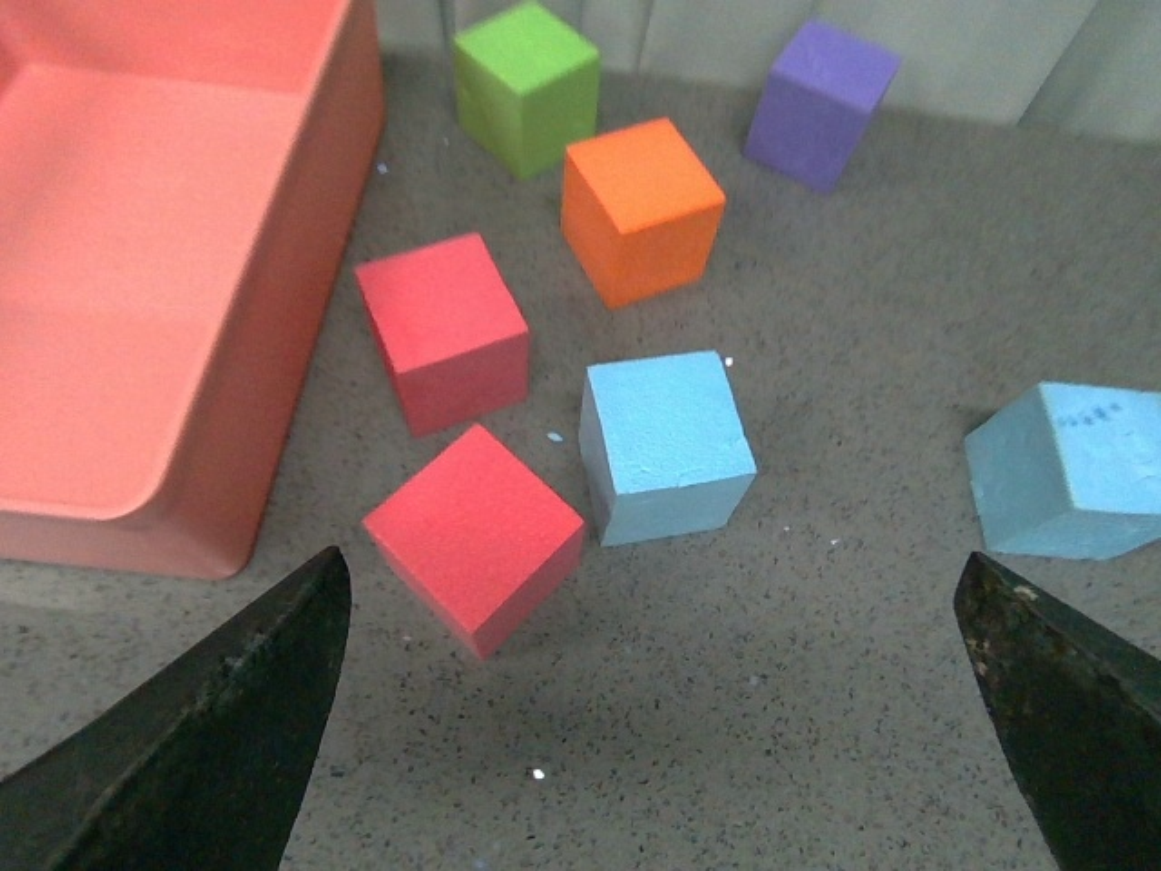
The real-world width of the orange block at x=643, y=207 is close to 0.09 m.
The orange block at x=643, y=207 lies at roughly 0.35 m from the camera.
